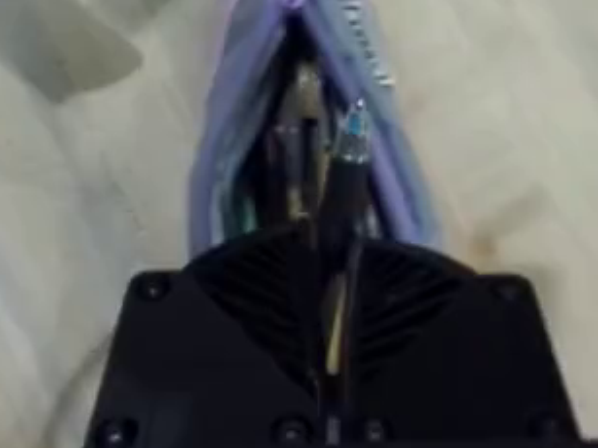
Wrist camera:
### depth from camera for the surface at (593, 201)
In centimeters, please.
34.2

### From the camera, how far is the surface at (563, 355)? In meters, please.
0.339

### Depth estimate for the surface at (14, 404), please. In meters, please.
0.339

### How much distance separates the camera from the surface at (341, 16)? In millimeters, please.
260

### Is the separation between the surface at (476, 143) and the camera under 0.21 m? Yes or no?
no

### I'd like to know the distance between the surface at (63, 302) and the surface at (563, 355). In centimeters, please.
23.7

